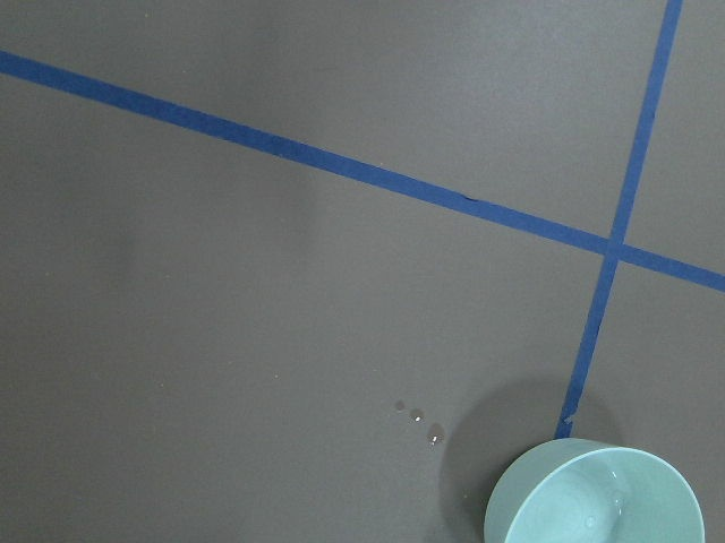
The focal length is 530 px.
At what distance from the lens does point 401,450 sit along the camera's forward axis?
29.5cm

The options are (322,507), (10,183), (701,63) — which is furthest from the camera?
(701,63)

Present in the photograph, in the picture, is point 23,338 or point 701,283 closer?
point 23,338

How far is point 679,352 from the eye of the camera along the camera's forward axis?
32.1 centimetres

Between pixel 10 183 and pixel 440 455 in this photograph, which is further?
pixel 440 455

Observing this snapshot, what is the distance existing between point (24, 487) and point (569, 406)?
0.975 feet

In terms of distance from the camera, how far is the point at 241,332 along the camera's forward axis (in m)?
0.277

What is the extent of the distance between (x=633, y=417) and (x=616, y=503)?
2.05 inches

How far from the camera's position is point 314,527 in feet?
0.949

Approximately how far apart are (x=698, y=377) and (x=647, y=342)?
4.3 cm

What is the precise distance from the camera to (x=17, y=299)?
0.257m

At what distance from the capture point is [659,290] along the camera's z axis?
0.315m

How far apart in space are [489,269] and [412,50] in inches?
4.98

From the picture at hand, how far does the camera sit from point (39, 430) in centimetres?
26.2

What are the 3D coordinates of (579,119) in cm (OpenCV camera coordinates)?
(12.3, -8.8, 29.9)

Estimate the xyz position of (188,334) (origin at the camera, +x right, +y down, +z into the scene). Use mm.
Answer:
(-90, 31, 272)

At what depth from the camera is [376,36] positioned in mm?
277

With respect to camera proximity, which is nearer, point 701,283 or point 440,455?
point 440,455

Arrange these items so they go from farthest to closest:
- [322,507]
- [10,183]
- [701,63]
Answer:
1. [701,63]
2. [322,507]
3. [10,183]

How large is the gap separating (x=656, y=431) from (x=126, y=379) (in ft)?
1.013

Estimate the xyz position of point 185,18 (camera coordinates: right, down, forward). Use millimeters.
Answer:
(-88, -127, 260)

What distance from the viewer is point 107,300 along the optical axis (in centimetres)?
26.4

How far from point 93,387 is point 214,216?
0.106 metres
